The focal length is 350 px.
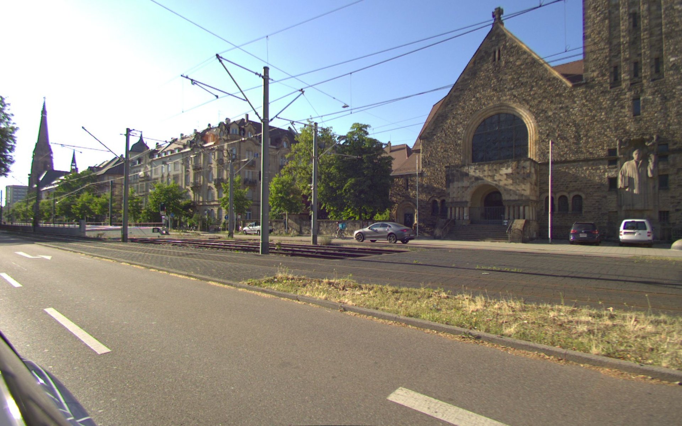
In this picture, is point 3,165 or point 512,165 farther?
point 3,165

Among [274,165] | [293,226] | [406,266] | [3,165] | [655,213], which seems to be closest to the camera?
[406,266]

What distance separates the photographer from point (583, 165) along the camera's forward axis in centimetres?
2998

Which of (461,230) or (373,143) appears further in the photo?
(373,143)

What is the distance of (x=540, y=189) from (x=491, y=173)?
16.2ft

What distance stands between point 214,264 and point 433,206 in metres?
32.2

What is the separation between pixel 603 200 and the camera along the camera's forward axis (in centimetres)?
2907

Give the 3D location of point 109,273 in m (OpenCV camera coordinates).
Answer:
(-6.11, 1.62, 9.58)

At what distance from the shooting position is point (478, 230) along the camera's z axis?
3127 centimetres

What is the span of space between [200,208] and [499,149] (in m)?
55.7

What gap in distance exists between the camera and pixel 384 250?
17385 mm

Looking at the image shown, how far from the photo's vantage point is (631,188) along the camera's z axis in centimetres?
2761

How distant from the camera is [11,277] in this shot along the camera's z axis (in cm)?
918

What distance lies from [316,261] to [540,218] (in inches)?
1101

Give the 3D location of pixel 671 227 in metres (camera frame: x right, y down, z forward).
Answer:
(24.94, 1.10, 26.31)

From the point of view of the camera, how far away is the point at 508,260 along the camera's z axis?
12.4 metres

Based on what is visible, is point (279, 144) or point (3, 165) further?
point (279, 144)

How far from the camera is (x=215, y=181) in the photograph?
66065 mm

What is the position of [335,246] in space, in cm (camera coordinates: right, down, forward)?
(-3, 205, 2136)

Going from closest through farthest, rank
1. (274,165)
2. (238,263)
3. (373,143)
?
(238,263) < (373,143) < (274,165)

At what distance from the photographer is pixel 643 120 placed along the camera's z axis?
90.4ft

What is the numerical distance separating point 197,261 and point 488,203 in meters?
30.1

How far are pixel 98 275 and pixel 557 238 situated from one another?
110ft
